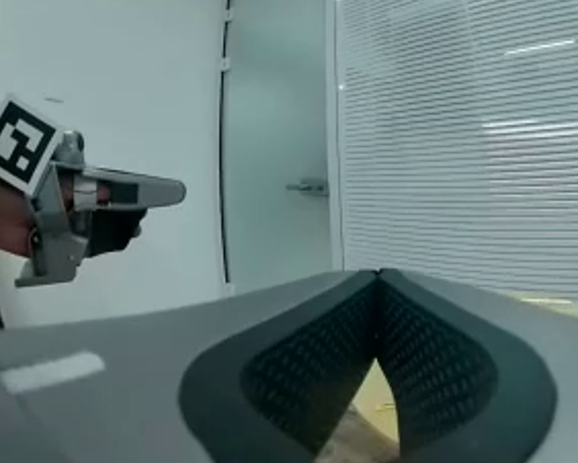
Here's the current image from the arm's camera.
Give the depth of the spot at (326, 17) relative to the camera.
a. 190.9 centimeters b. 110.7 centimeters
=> b. 110.7 centimeters
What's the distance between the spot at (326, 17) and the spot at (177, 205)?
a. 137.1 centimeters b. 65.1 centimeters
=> a. 137.1 centimeters
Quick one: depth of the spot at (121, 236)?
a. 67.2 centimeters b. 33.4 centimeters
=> b. 33.4 centimeters
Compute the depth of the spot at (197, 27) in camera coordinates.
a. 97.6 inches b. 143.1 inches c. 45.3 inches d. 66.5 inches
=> d. 66.5 inches
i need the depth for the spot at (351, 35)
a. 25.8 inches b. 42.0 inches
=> b. 42.0 inches
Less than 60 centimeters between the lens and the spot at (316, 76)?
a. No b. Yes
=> a. No
